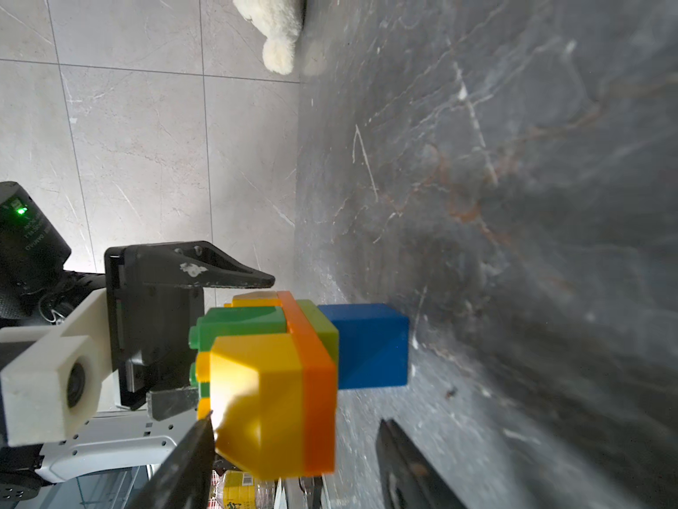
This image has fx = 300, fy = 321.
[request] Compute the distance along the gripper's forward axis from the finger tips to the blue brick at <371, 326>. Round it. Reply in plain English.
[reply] Something like 5 cm.
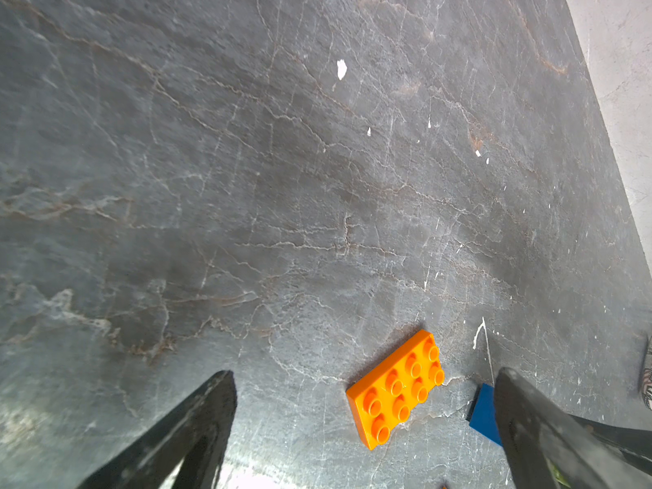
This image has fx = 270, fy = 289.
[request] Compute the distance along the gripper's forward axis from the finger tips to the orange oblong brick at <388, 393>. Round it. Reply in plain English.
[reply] Something like 4 cm.
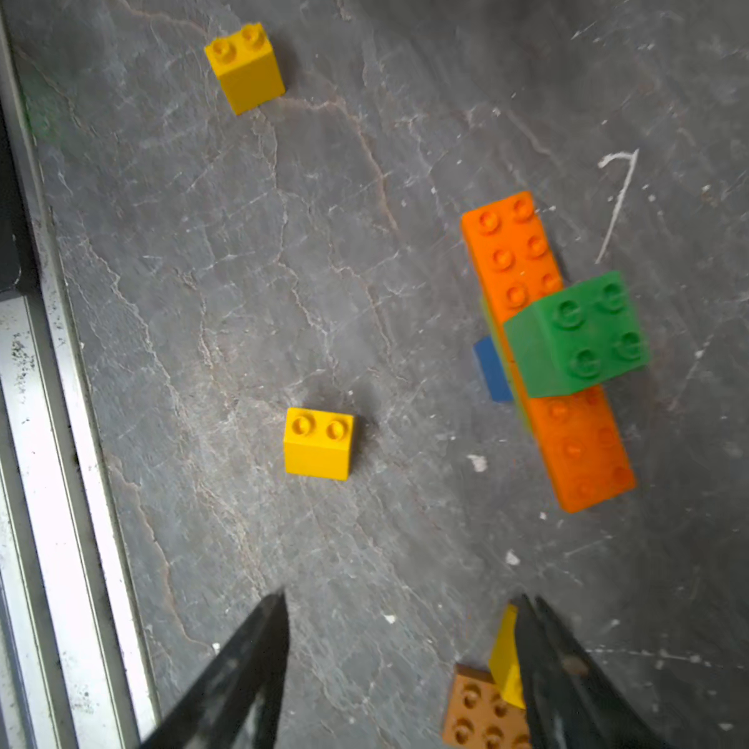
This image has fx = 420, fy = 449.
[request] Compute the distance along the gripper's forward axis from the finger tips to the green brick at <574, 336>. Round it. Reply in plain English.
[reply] Something like 7 cm.
